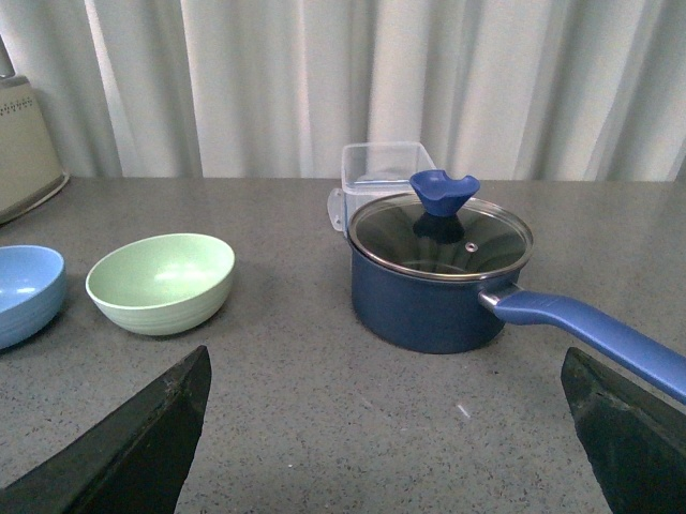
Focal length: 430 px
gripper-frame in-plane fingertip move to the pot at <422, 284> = 5 cm to the right / 11 cm down
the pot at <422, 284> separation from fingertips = 24 cm
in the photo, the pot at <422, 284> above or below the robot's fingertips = above
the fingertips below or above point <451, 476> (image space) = above
